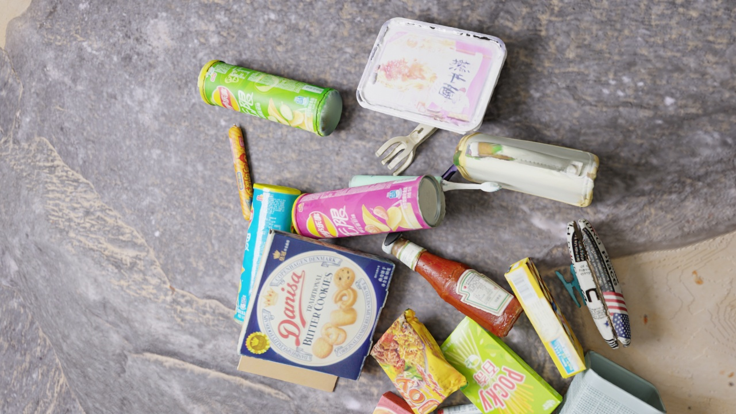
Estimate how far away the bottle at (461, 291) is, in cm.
71.7
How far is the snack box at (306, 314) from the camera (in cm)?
74.7
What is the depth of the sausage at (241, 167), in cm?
84.3
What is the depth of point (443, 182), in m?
0.704
